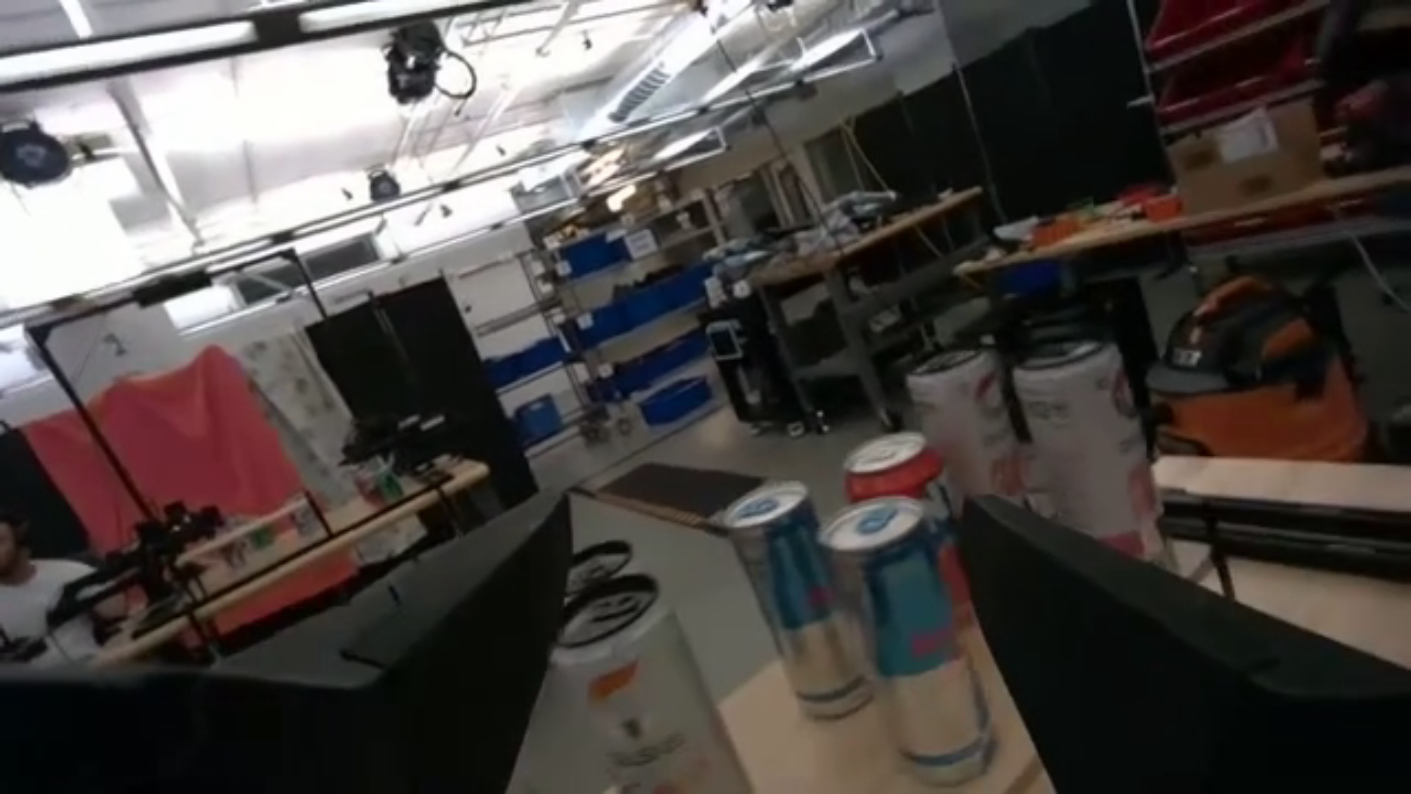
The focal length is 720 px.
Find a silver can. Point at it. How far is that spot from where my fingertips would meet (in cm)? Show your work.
Where the fingertips would meet: at (776, 528), depth ≈ 11.0 cm
Silver can: at (625, 662), depth ≈ 29.6 cm
Ahead = object depth - fingertip depth = 29.6 - 11.0 = 18.6 cm
Right of the fingertips ≈ -4.6 cm
Down from the fingertips ≈ 8.9 cm
Straight-line distance = √(ahead² + right² + down²) = √(18.6² + (-4.6)² + 8.9²) = 21.1 cm
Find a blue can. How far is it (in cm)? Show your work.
Pixel: (772, 519)
Edges: (758, 490), (847, 714)
Apparent size = √((847 - 758)² + (714 - 490)²) = 241 px
Real size ≈ 14.2 cm
Depth = focal length · real size / apparent size = 720 · 14.2 / 241 = 42.4 cm
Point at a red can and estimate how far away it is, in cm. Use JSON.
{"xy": [894, 466], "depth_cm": 44.4}
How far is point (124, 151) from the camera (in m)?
3.87
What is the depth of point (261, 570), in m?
2.30
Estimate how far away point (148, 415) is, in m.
3.45
